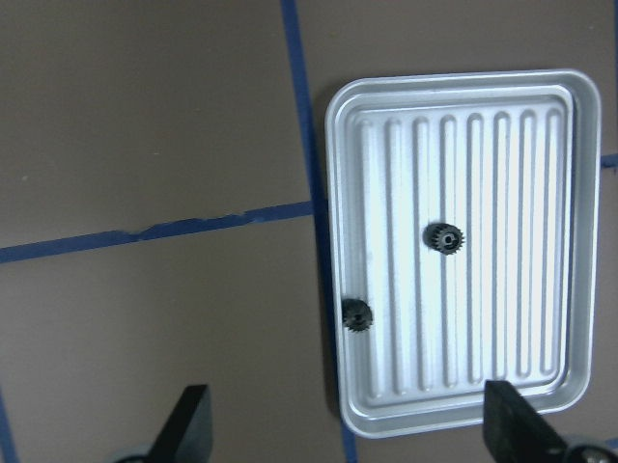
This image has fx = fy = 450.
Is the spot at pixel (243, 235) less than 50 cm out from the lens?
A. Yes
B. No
A. Yes
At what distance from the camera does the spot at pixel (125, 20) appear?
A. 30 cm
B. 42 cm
A. 30 cm
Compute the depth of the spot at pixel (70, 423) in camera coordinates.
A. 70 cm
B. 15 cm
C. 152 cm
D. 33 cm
D. 33 cm
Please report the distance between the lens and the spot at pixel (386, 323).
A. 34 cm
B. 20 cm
A. 34 cm
